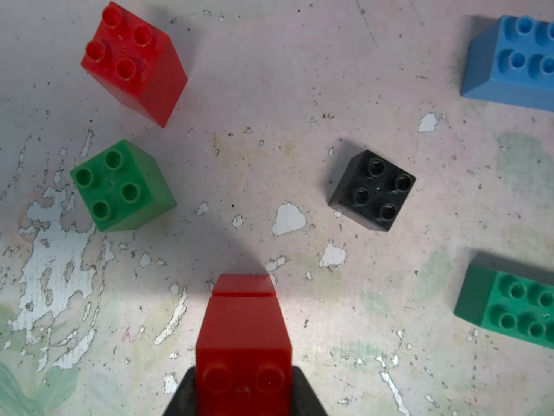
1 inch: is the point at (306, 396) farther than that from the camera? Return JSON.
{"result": true}
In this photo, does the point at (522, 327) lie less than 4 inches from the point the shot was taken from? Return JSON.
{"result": false}
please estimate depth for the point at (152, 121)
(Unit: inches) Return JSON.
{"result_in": 6.0}
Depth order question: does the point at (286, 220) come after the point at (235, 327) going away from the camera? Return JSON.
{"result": true}
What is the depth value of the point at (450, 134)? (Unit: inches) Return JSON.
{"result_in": 6.7}
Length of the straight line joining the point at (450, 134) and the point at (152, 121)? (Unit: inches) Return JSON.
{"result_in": 7.1}
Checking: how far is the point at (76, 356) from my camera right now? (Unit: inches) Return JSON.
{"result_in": 5.6}
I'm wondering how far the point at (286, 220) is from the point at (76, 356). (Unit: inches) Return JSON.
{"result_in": 6.2}
